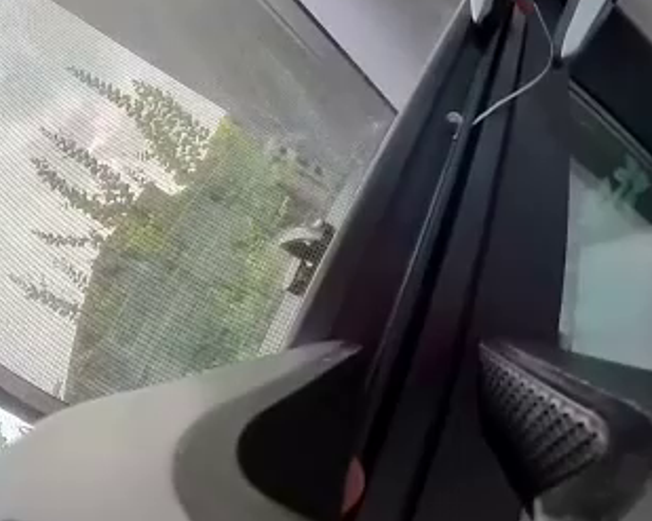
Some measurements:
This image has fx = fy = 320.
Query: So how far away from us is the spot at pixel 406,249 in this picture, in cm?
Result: 13.2
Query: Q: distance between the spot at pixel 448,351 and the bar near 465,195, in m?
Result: 0.071
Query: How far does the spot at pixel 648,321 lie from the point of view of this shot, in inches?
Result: 18.2
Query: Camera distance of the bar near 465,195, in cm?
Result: 13.7
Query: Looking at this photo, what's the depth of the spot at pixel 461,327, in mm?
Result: 117
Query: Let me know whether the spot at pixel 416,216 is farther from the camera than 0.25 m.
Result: No.
